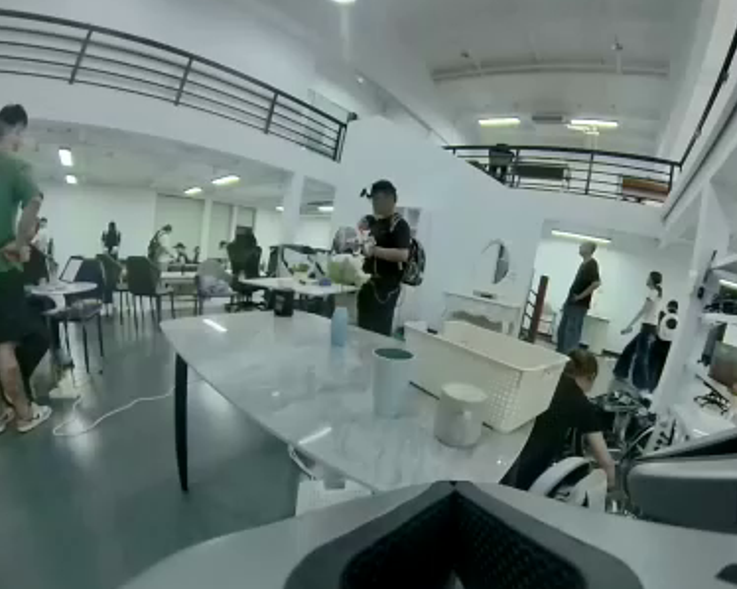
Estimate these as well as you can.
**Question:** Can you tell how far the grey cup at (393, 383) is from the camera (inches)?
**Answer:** approx. 20.7 in

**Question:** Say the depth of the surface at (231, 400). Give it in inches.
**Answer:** approx. 21.9 in

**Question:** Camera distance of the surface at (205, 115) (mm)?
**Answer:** approx. 3923 mm

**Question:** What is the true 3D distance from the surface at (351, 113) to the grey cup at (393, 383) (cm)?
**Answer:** approx. 597.5 cm

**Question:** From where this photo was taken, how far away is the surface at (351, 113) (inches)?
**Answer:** approx. 210.2 in

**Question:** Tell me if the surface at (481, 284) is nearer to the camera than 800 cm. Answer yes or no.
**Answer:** yes

